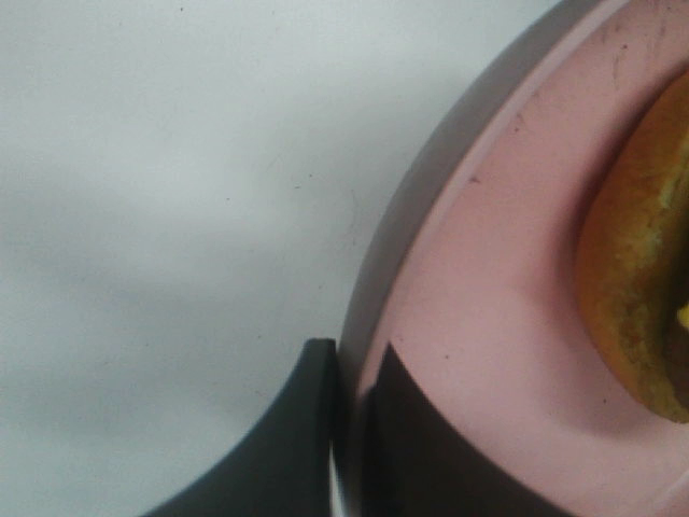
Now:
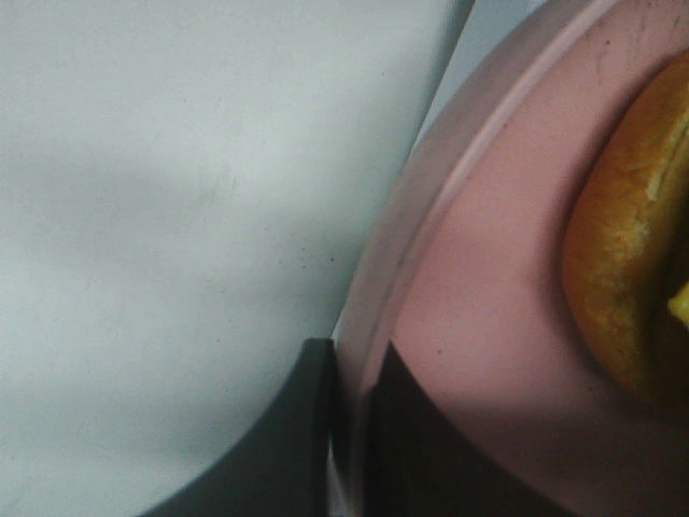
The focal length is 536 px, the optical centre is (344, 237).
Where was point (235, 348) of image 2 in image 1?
hidden
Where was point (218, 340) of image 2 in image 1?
hidden
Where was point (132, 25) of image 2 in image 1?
out of view
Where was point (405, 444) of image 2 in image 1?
on the gripper
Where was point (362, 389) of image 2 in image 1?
on the gripper
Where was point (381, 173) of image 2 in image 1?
out of view
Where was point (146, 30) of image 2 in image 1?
out of view
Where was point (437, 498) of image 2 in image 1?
on the gripper
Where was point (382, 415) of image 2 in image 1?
on the gripper
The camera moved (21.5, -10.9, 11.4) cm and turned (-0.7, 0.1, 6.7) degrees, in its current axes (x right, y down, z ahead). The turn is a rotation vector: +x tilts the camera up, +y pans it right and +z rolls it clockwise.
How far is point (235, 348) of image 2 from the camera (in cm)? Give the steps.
Same point in image 1: hidden, so can't triangulate
Depth by eye ≈ 20.9 cm
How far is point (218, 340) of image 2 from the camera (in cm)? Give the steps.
Same point in image 1: hidden, so can't triangulate
Depth by eye ≈ 20.5 cm
